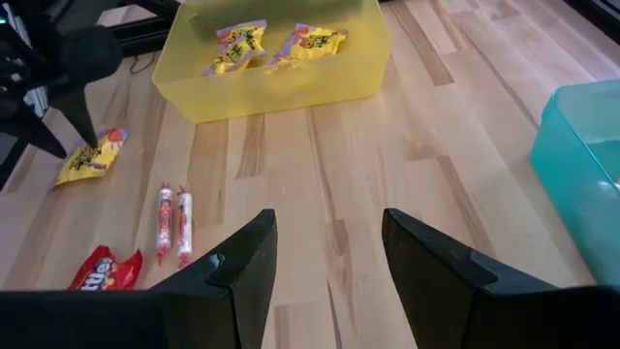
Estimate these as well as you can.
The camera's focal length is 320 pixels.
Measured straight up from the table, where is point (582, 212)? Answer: Approx. 2.6 cm.
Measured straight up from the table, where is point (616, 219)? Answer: Approx. 4.9 cm.
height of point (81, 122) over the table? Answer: Approx. 5.4 cm.
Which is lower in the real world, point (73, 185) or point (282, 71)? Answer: Point (73, 185).
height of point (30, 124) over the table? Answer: Approx. 6.5 cm.
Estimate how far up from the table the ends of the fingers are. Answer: Approx. 15.1 cm.
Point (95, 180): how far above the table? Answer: Approx. 0.0 cm.
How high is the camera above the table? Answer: Approx. 25.1 cm.
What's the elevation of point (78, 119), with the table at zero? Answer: Approx. 5.8 cm.
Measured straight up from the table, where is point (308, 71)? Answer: Approx. 4.9 cm.
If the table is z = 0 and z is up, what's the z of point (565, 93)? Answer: Approx. 6.4 cm.
